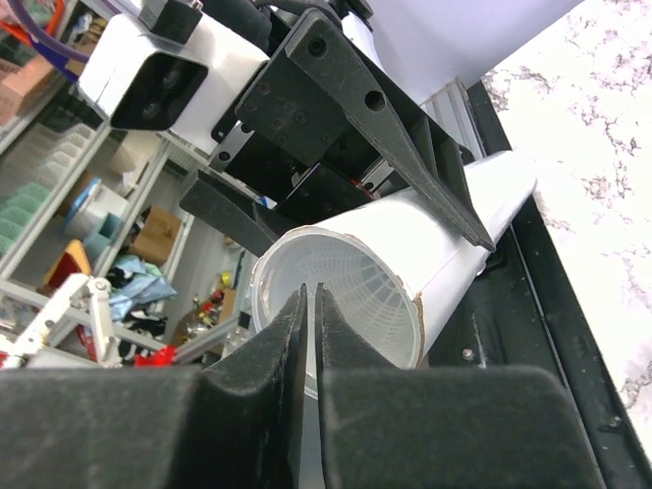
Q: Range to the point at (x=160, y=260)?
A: The depth is 212.6cm.
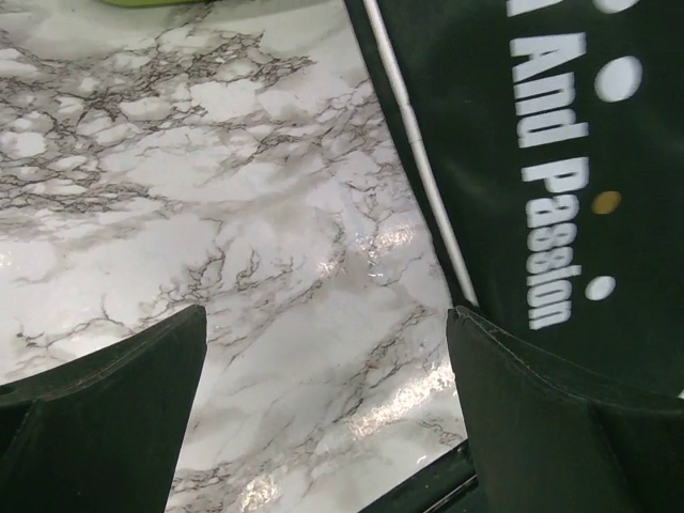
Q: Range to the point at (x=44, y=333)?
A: The depth is 28.7cm.
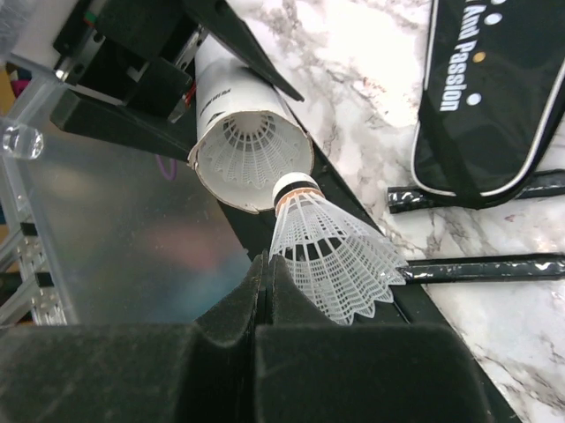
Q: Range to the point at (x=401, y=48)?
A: The depth is 40.2cm.
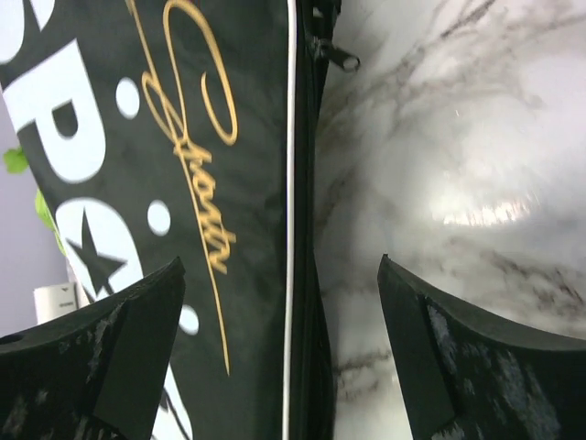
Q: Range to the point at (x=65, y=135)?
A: The depth is 22.5cm.
